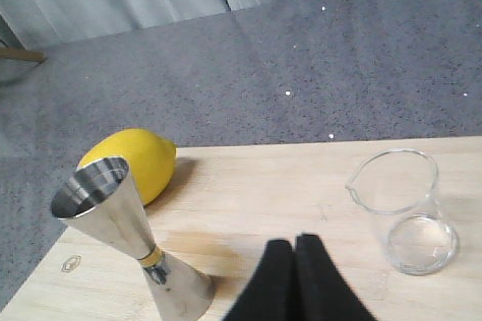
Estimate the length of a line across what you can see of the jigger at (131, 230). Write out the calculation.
Real span ~ 12.2 cm
Edges: (74, 173), (207, 306)
Span in the image = sqrt((207 - 74)**2 + (306 - 173)**2) = 188 px
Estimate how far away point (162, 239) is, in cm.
40.0
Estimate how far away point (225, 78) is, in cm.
61.3
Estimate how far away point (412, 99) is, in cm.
44.8
